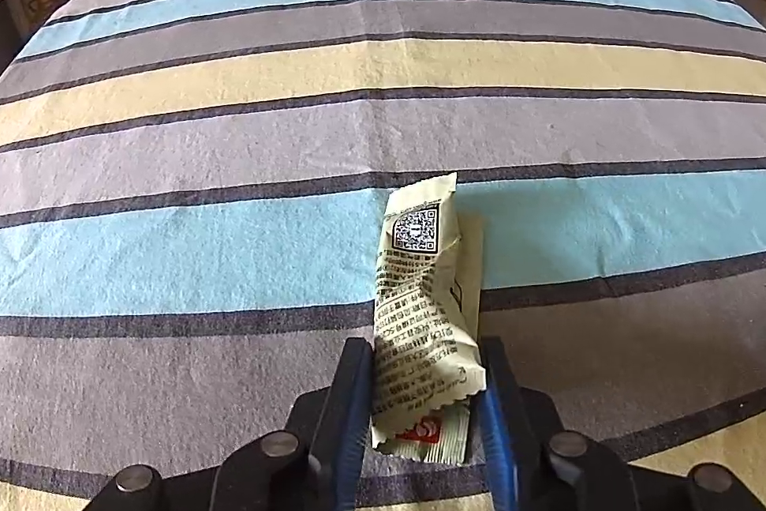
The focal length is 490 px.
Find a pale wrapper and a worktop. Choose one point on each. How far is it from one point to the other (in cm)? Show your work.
Pale wrapper: at (424, 306), depth ≈ 11.9 cm
Worktop: at (196, 148), depth ≈ 17.8 cm
Difference across the image ≈ 10.6 cm
Depth difference = 17.8 − 11.9 = 5.9 cm
Straight-line distance = √(difference across the image² + depth difference²) = √(10.6² + 5.9²) = 12.1 cm
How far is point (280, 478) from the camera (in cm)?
7.1
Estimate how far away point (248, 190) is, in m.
0.16
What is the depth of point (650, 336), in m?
0.14
